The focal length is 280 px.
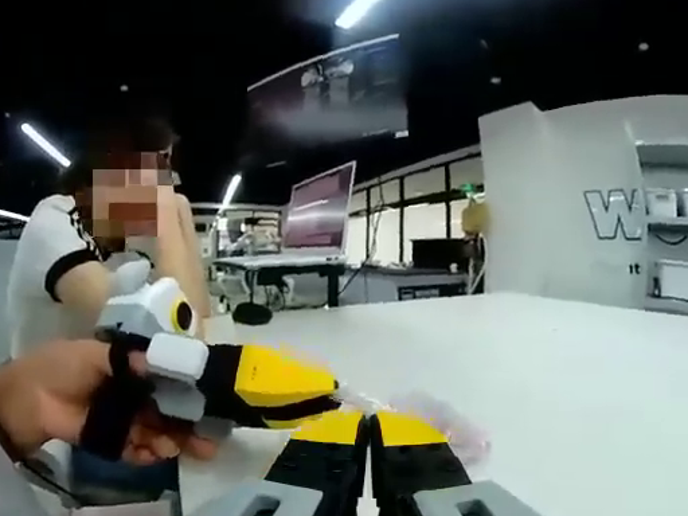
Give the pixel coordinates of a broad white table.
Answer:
(613,378)

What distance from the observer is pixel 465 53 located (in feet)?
6.251

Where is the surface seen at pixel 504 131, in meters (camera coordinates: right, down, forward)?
(1.692, -1.418, 2.493)

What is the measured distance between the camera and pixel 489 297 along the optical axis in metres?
0.972

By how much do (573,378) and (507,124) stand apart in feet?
10.245

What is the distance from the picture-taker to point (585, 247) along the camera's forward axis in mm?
1906

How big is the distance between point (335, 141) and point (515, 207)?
8.121 ft

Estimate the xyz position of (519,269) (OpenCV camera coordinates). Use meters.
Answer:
(1.743, 0.084, 2.450)

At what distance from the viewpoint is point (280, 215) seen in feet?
17.831

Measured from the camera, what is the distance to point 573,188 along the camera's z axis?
77.85 inches

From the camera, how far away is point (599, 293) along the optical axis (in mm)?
1760

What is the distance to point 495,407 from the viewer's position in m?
0.207

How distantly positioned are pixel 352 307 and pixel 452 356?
0.433 meters

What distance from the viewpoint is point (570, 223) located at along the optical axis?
2025 millimetres

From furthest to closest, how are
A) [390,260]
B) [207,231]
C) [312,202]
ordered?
[207,231] → [390,260] → [312,202]

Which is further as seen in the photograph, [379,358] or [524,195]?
[524,195]

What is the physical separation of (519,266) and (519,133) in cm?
141.9

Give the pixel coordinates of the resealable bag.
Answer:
(445, 421)

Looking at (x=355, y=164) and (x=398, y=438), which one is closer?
(x=398, y=438)
